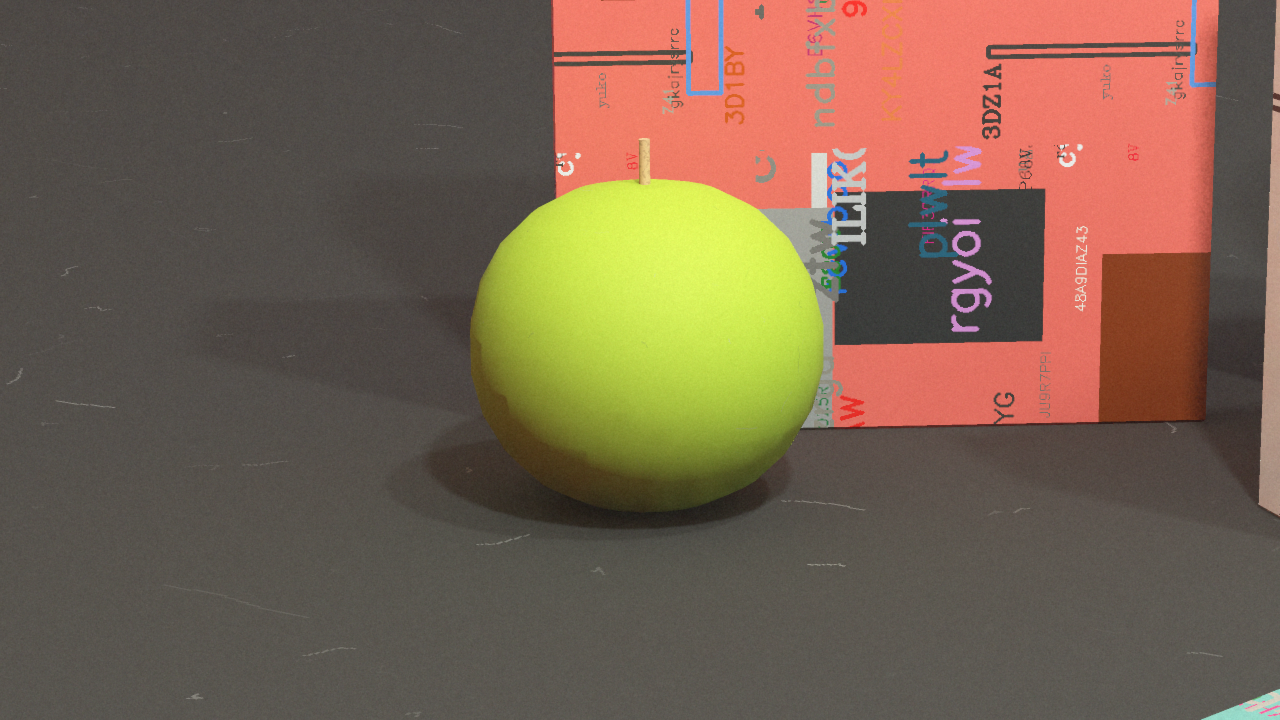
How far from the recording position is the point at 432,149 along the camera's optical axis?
120.7 centimetres

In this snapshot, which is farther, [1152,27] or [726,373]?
[1152,27]

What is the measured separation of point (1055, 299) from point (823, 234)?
0.195ft

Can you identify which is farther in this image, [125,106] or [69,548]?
[125,106]

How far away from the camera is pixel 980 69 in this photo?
818 millimetres

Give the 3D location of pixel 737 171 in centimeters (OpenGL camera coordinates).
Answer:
(2.4, 4.6, -82.2)

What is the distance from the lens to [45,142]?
1229mm

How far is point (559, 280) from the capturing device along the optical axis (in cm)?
74.0

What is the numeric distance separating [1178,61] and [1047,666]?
20.7 centimetres

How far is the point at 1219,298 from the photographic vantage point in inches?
38.25

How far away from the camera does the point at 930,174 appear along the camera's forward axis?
824 millimetres

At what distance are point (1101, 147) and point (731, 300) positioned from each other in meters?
0.13

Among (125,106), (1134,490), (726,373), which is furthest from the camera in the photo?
(125,106)

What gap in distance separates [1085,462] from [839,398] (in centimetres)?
6.5

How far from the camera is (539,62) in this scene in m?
1.39

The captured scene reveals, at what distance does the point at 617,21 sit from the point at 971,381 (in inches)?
4.92

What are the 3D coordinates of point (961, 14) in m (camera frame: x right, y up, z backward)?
(0.077, 0.083, -0.815)

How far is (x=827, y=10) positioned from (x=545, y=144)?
40.9cm

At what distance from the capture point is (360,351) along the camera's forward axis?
3.025 feet

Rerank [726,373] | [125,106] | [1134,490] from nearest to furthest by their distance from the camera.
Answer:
[726,373] → [1134,490] → [125,106]

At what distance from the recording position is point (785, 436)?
758mm

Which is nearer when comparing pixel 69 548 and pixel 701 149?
pixel 69 548

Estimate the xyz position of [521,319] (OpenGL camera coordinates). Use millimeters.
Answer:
(-26, 9, -744)
